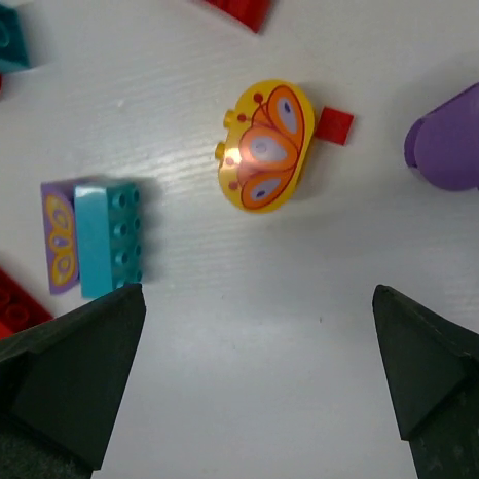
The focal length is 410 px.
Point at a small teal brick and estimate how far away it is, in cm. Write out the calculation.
Pixel: (107, 220)
Edge pixels: (77, 240), (139, 237)
Span in the image = √((139 − 77)² + (240 − 237)²) = 62 px
Physical span ≈ 3.3 cm
Distance = focal length × physical span / span in the image = 410 × 3.3 / 62 = 21.8 cm
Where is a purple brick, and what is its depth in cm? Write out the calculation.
Pixel: (57, 194)
Edge pixels: (64, 181), (64, 291)
Span in the image = 291 − 181 = 110 px
Physical span ≈ 6.1 cm
Distance = focal length × physical span / span in the image = 410 × 6.1 / 110 = 22.7 cm
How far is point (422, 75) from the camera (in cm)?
20.1
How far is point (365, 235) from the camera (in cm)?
22.4
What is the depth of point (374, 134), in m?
0.211
